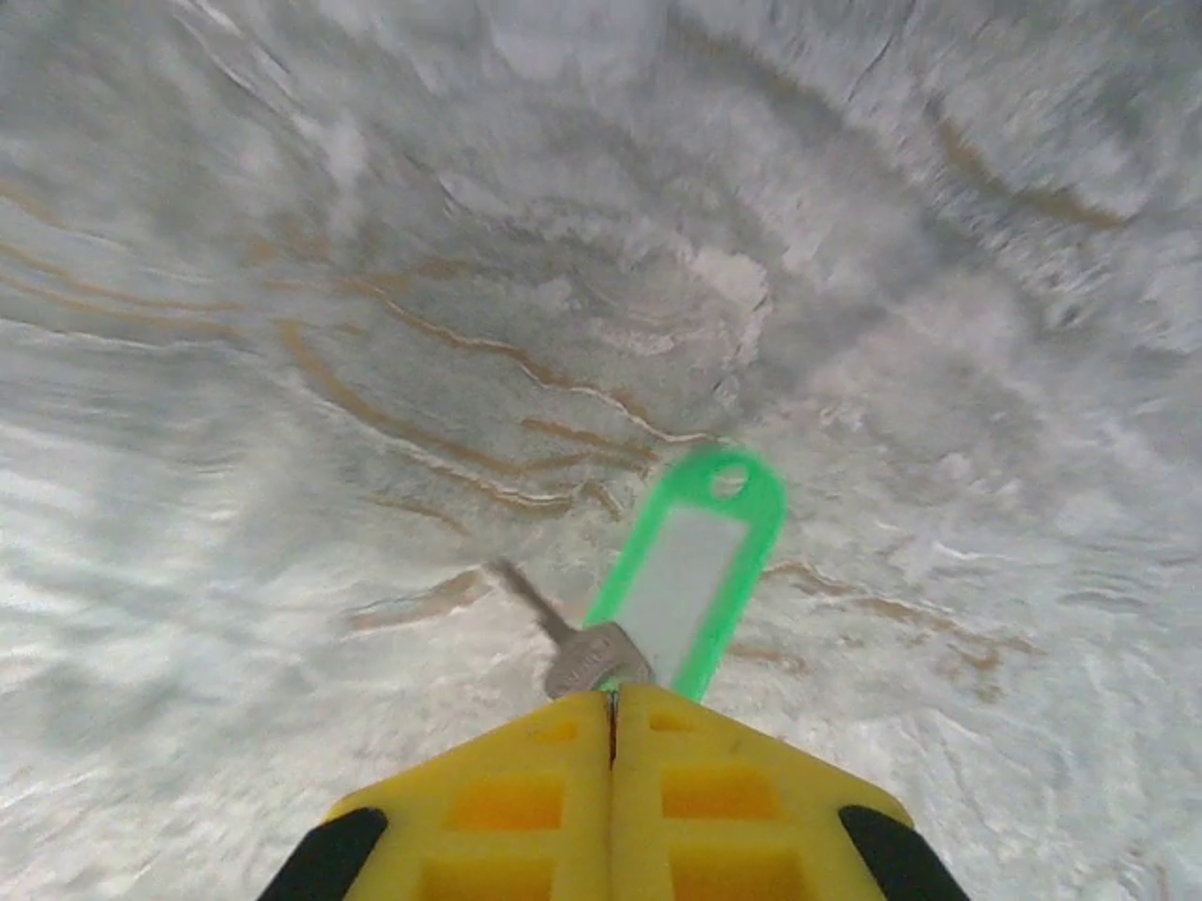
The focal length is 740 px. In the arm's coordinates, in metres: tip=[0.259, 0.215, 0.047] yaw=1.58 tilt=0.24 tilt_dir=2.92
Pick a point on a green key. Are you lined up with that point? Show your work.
Green key: at (686, 565)
Spot straight below the gripper: (600, 631)
Error right in the picture ~ 0.014 m
Error up in the picture ~ 0.009 m
Picture right, in the arm's axes = (cos(yaw), sin(yaw)) = (cos(1.58), sin(1.58)) = (-0.009, 1.000)
Picture up, in the arm's axes = (-sin(yaw), cos(yaw)) = (-1.000, -0.009)
Move = error right * picture right + error up * picture up = 0.014 * (-0.009, 1.000) + 0.009 * (-1.000, -0.009) = (-0.009, 0.014) m
New position = tip + move = (0.259, 0.215) + (-0.009, 0.014) = (0.250, 0.229) m
Distance to move = sqrt((-0.009)**2 + 0.014**2) = 0.017 m
Lined up (within 0.02 m)? 0.017 < 0.02, so yes
